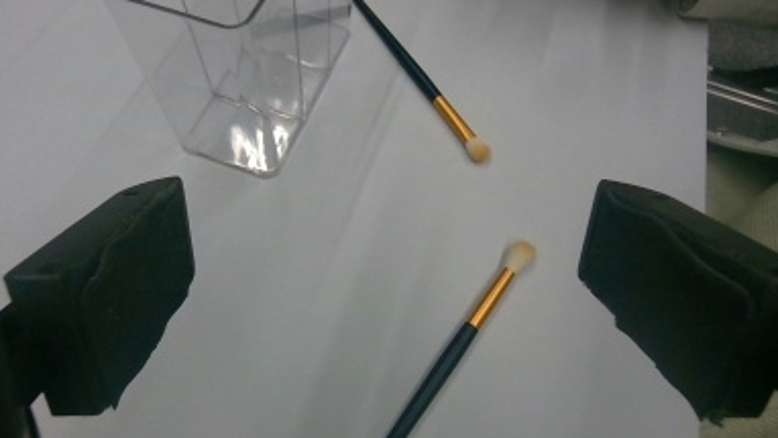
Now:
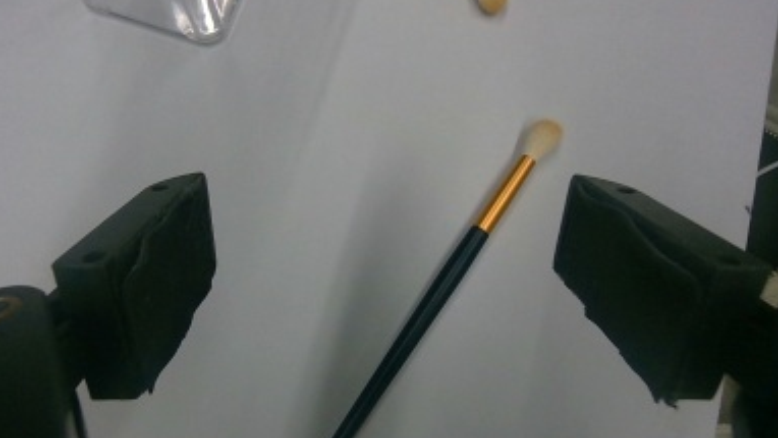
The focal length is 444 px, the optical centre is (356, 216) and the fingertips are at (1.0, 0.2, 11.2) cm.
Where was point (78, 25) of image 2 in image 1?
[173, 161]
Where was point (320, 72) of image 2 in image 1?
[348, 199]
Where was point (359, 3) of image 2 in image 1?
[380, 151]
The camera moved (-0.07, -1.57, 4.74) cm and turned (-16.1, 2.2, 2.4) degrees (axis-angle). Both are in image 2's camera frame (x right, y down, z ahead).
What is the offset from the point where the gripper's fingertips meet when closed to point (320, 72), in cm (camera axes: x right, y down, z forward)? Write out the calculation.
Same point in image 1: (348, 199)
Lens distortion: small
With the camera's turn undone = (348, 199) rotated by (16.1, -2.2, -2.4) degrees = (326, 70)
Disparity in x = 326 − 320 = 6 px, too small to triangulate
Depth by eye ≈ 18.3 cm
Right of the camera = (x − centre x) × depth ÷ focal length = (320 − 356) × 18.3 ÷ 444 = -1.5 cm
Down from the camera = (y − centre y) × depth ÷ focal length = (72 − 216) × 18.3 ÷ 444 = -5.9 cm
Offset = (right, down, depth) − fingertips = (-1.5, -5.9, 18.3) − (1.0, 0.2, 11.2) = (-2.5, -6.1, 7.1) cm
Between the fingers? no
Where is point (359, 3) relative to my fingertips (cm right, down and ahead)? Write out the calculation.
Same point in image 1: (380, 151)
Lens distortion: small, but the parallax is too slight for a reliable depth
Depth by eye ≈ 19.0 cm
Right of the camera = (x − centre x) × depth ÷ focal length = (359 − 356) × 19.0 ÷ 444 = 0.1 cm
Down from the camera = (y − centre y) × depth ÷ focal length = (3 − 216) × 19.0 ÷ 444 = -9.1 cm
Offset = (right, down, depth) − fingertips = (0.1, -9.1, 19.0) − (1.0, 0.2, 11.2) = (-0.9, -9.3, 7.8) cm
Between the fingers? no
